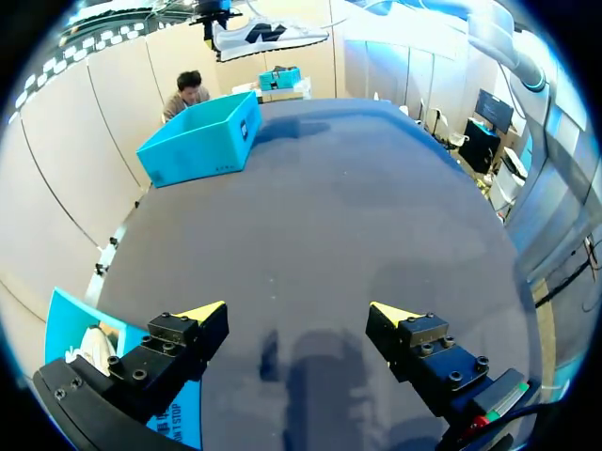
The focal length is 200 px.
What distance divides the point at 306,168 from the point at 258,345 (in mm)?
379

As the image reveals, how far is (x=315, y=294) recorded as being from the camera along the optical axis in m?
0.265

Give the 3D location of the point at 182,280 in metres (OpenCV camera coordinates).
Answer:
(-0.199, 0.086, 0.291)

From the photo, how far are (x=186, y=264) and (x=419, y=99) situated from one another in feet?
8.164

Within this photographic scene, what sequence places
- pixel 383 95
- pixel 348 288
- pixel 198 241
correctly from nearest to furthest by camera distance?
pixel 348 288, pixel 198 241, pixel 383 95

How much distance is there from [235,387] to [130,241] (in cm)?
41.9

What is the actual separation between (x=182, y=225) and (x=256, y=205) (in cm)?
16.9

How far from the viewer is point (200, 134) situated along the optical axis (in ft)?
1.239

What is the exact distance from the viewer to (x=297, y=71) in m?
1.396

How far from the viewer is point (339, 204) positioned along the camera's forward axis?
0.370 m

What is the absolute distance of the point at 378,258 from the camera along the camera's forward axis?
289 mm

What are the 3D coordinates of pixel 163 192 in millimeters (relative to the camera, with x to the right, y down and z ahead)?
(-392, -110, 470)

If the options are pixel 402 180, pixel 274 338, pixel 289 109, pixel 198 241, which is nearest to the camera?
pixel 274 338

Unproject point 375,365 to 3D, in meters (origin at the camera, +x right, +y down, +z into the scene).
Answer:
(0.096, 0.169, 0.194)

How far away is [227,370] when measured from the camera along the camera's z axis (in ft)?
0.661

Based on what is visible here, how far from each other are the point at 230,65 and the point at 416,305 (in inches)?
111.20

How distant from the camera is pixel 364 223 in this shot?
336mm

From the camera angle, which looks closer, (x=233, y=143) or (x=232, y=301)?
(x=232, y=301)

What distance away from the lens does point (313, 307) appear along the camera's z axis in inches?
9.98

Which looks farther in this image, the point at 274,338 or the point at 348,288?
the point at 348,288

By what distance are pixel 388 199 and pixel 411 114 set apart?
2.143 m

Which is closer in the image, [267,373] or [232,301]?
[267,373]

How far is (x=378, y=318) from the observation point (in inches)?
3.59
